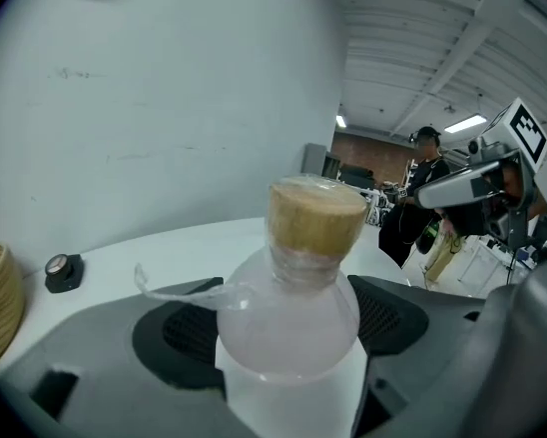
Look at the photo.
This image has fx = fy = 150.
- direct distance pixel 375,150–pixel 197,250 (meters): 5.45
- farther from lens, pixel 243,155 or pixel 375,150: pixel 375,150
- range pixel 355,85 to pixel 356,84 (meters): 0.04
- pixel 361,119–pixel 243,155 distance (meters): 4.76
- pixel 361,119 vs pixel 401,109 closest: pixel 401,109
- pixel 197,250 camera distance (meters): 0.29
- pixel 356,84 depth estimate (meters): 1.89
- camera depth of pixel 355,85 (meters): 1.93
